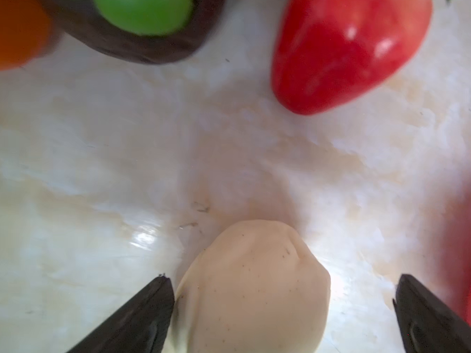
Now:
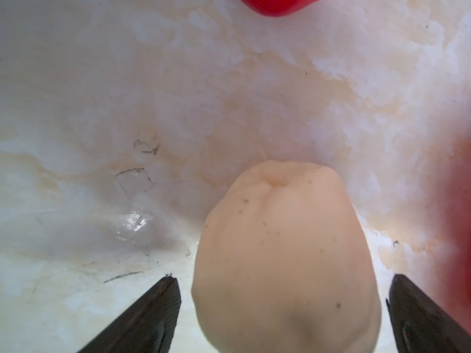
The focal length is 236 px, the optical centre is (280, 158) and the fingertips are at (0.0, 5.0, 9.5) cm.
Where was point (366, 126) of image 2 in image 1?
[373, 190]
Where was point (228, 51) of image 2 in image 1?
[267, 135]
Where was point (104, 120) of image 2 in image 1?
[171, 187]
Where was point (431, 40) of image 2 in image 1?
[425, 123]
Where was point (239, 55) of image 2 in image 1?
[275, 138]
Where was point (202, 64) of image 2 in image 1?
[247, 145]
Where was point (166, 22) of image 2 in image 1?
[223, 117]
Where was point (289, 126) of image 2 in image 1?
[310, 190]
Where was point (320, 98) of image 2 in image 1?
[336, 169]
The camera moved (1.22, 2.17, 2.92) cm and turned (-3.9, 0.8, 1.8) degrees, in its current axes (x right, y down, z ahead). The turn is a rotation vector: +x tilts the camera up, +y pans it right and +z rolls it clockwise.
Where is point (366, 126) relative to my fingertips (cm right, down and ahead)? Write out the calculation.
In image 1: (373, 190)
Lens distortion: small, but non-square pixels can throw off triangulation
Depth ≈ 12.0 cm
Right of the camera = (x − centre x) × depth / focal length = (366 − 280) × 12.0 / 236 = 4.4 cm
Down from the camera = (y − centre y) × depth / focal length = (126 − 158) × 12.0 / 236 = -1.6 cm
Offset = (right, down, depth) − fingertips = (4.4, -1.6, 12.0) − (0.0, 5.0, 9.5) = (4.4, -6.6, 2.5) cm
If I closed now, would that point be between the fingertips? no
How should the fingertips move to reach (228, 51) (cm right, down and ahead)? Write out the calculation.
In image 1: (267, 135)
Lens distortion: small, but non-square pixels can throw off triangulation
Depth ≈ 9.8 cm
Right of the camera ≈ -2.2 cm
Down from the camera ≈ -4.1 cm
Offset = (right, down, depth) − fingertips = (-2.2, -4.1, 9.8) − (0.0, 5.0, 9.5) = (-2.2, -9.1, 0.3) cm
If I closed now, would that point be between the fingertips? no
